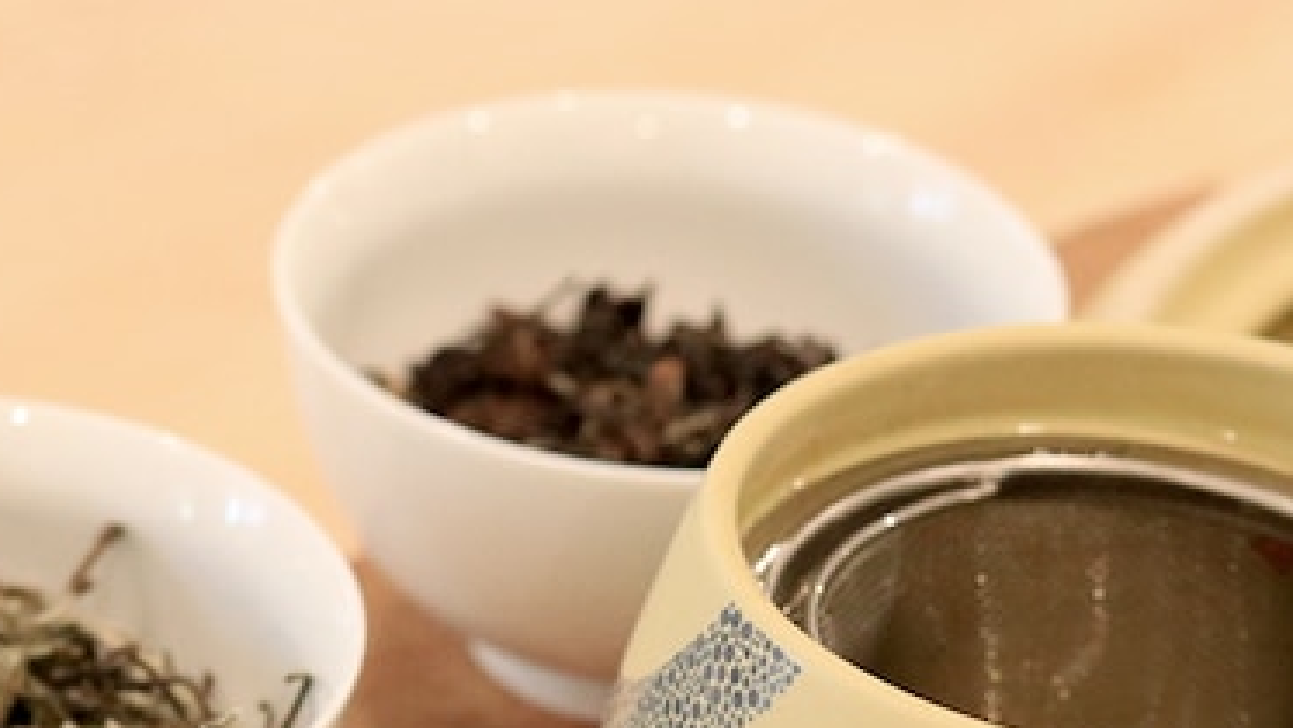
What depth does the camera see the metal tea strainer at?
52.8 cm, roughly.
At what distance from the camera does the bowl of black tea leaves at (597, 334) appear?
63.0 cm from the camera.
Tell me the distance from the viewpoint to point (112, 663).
57.6 cm or so.
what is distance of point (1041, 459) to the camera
Estimated at 53.1 cm.
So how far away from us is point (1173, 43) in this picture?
About 85.3 cm.
